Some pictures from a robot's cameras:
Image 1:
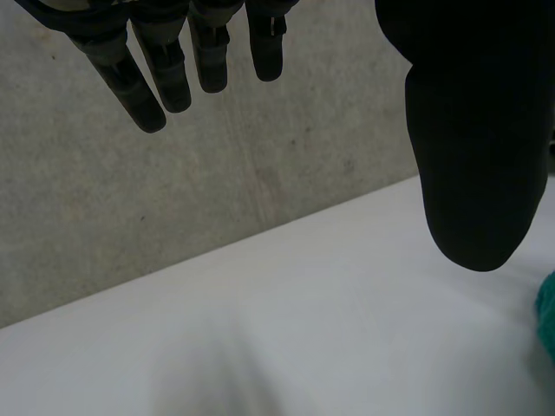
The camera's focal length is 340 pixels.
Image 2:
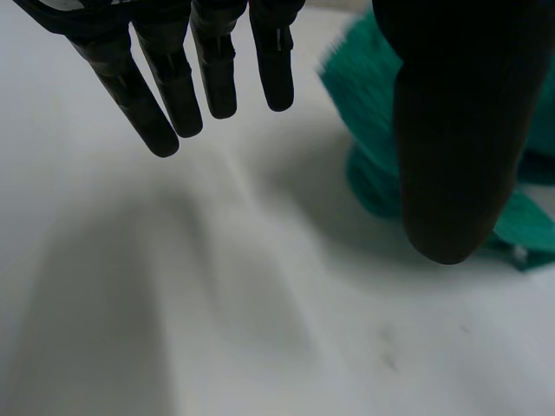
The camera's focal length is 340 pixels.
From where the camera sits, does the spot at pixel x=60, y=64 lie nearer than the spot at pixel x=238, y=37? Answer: Yes.
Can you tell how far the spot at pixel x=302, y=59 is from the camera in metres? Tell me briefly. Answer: It's 0.457 m away.
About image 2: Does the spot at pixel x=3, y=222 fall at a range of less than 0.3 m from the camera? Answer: Yes.
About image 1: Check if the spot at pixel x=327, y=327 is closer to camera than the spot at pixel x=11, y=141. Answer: Yes.
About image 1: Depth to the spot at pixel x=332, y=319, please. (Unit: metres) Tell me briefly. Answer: Estimated at 0.360 m.
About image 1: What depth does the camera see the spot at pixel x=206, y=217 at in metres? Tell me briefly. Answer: Looks like 0.638 m.
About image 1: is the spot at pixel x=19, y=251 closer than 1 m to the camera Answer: Yes.
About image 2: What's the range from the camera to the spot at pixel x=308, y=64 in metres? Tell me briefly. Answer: I'd estimate 0.445 m.
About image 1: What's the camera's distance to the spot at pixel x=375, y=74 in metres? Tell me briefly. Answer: Estimated at 0.703 m.
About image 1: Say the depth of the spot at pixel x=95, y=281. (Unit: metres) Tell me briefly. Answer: The spot at pixel x=95, y=281 sits about 0.591 m away.
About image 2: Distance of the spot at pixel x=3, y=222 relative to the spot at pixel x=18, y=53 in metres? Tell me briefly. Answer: Estimated: 0.212 m.
